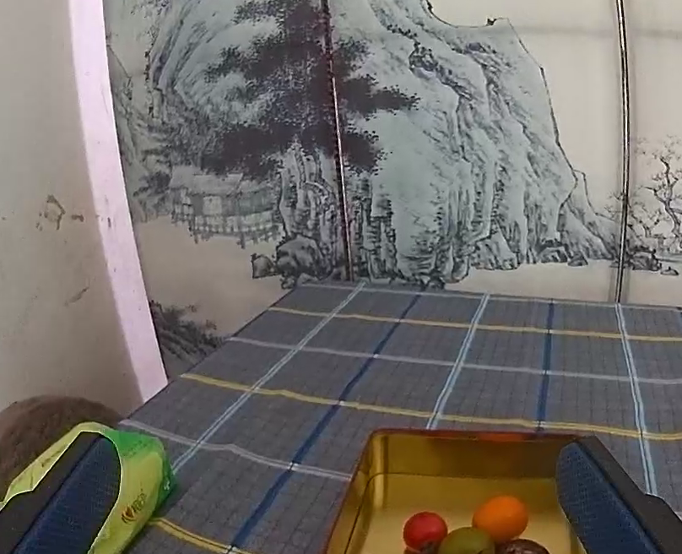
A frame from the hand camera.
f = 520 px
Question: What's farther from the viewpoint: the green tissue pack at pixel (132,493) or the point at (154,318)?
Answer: point at (154,318)

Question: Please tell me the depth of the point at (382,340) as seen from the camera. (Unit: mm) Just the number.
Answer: 669

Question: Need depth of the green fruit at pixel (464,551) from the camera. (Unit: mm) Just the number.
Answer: 293

